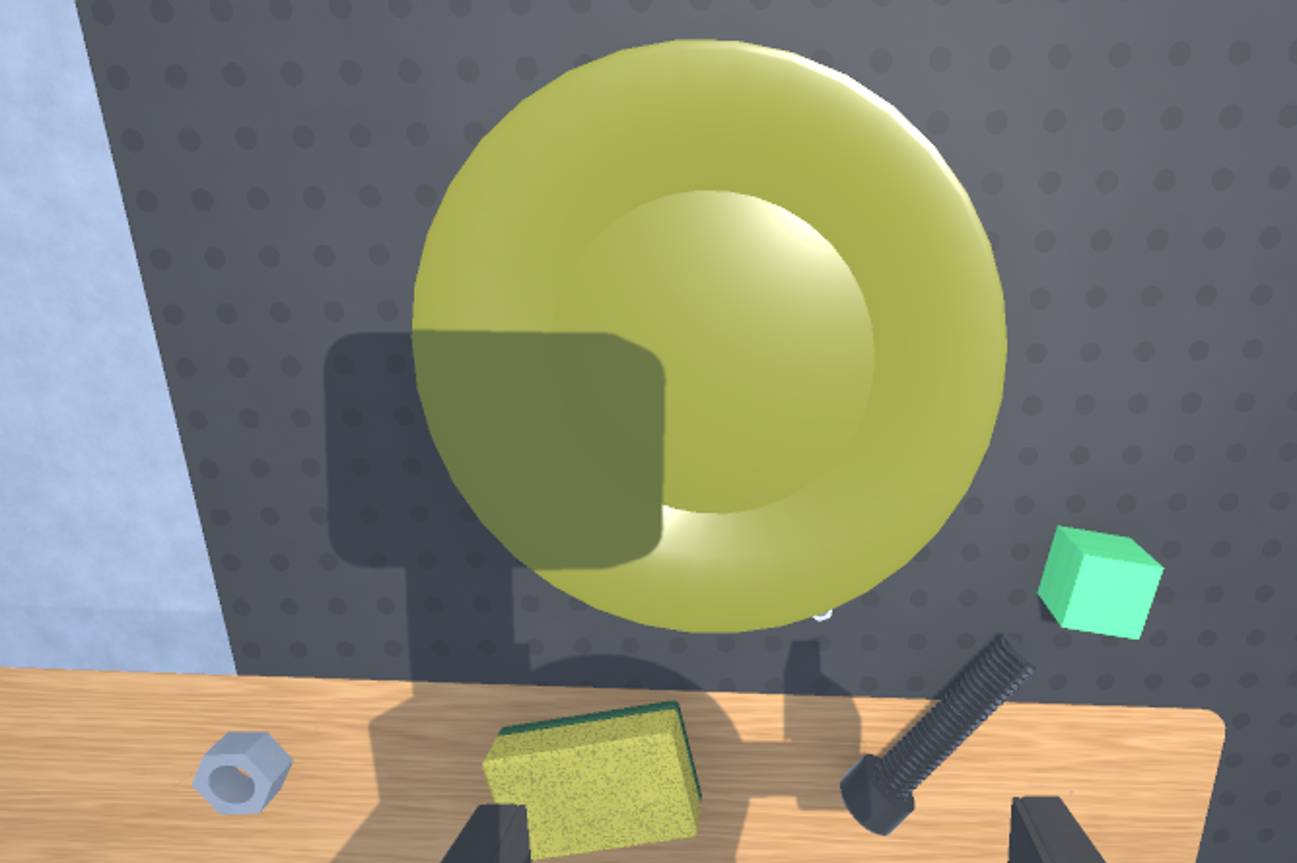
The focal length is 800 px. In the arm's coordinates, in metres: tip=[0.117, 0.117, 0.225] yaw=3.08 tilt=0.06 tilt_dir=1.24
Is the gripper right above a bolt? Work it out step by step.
Bolt: pixel (932, 739)
Where the gripper would land: (773, 439)
Gap right in the image ≈ 0.067 m
Gap up in the image ≈ -0.130 m
Image right, in the arm's axes = (cos(yaw), sin(yaw)) = (cos(3.08), sin(3.08)) = (-0.998, 0.062)
Image up, in the arm's axes = (-sin(yaw), cos(yaw)) = (-0.062, -0.998)
Move = gap right * image right + gap up * image up = 0.067 * (-0.998, 0.062) + (-0.130) * (-0.062, -0.998) = (-0.059, 0.134) m
New position = tip + move = (0.117, 0.117) + (-0.059, 0.134) = (0.058, 0.251) m
Distance to move = sqrt((-0.059)^2 + 0.134^2) = 0.146 m
Lined up (within 0.02 m)? 0.146 >= 0.02, so no
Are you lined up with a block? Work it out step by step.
Block: pixel (1099, 582)
Where the gripper would land: (773, 439)
Gap right in the image ≈ 0.127 m
Gap up in the image ≈ -0.052 m
Image right, in the arm's axes = (cos(yaw), sin(yaw)) = (cos(3.08), sin(3.08)) = (-0.998, 0.062)
Image up, in the arm's axes = (-sin(yaw), cos(yaw)) = (-0.062, -0.998)
Move = gap right * image right + gap up * image up = 0.127 * (-0.998, 0.062) + (-0.052) * (-0.062, -0.998) = (-0.124, 0.060) m
New position = tip + move = (0.117, 0.117) + (-0.124, 0.060) = (-0.007, 0.177) m
Distance to move = sqrt((-0.124)^2 + 0.060^2) = 0.138 m
Lined up (within 0.02 m)? 0.138 >= 0.02, so no
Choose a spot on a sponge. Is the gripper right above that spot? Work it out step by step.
Sponge: pixel (599, 780)
Where the gripper would land: (773, 439)
Gap right in the image ≈ -0.077 m
Gap up in the image ≈ -0.147 m
Image right, in the arm's axes = (cos(yaw), sin(yaw)) = (cos(3.08), sin(3.08)) = (-0.998, 0.062)
Image up, in the arm's axes = (-sin(yaw), cos(yaw)) = (-0.062, -0.998)
Move = gap right * image right + gap up * image up = -0.077 * (-0.998, 0.062) + (-0.147) * (-0.062, -0.998) = (0.086, 0.142) m
New position = tip + move = (0.117, 0.117) + (0.086, 0.142) = (0.203, 0.259) m
Distance to move = sqrt(0.086^2 + 0.142^2) = 0.166 m
Lined up (within 0.02 m)? 0.166 >= 0.02, so no
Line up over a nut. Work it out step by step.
Nut: pixel (236, 784)
Where the gripper would land: (773, 439)
Gap right in the image ≈ -0.252 m
Gap up in the image ≈ -0.164 m
Image right, in the arm's axes = (cos(yaw), sin(yaw)) = (cos(3.08), sin(3.08)) = (-0.998, 0.062)
Image up, in the arm's axes = (-sin(yaw), cos(yaw)) = (-0.062, -0.998)
Move = gap right * image right + gap up * image up = -0.252 * (-0.998, 0.062) + (-0.164) * (-0.062, -0.998) = (0.262, 0.148) m
New position = tip + move = (0.117, 0.117) + (0.262, 0.148) = (0.379, 0.265) m
Distance to move = sqrt(0.262^2 + 0.148^2) = 0.301 m
Lined up before moving (within 0.02 m)? 0.301 >= 0.02, so no
